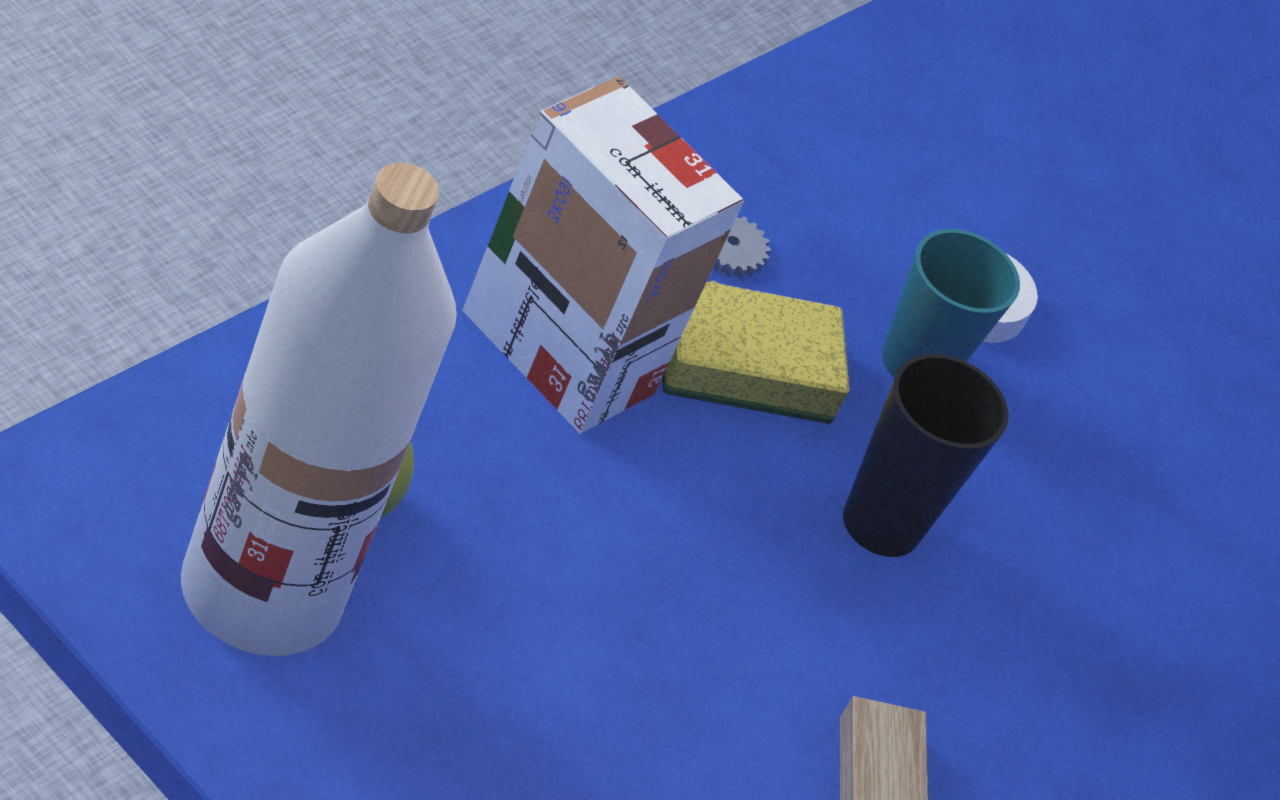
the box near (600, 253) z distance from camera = 188cm
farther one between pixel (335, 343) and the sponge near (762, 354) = the sponge near (762, 354)
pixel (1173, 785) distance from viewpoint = 192cm
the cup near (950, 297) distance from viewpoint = 207cm
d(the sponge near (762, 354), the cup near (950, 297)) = 14cm
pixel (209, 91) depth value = 326cm
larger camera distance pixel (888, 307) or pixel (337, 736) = pixel (888, 307)
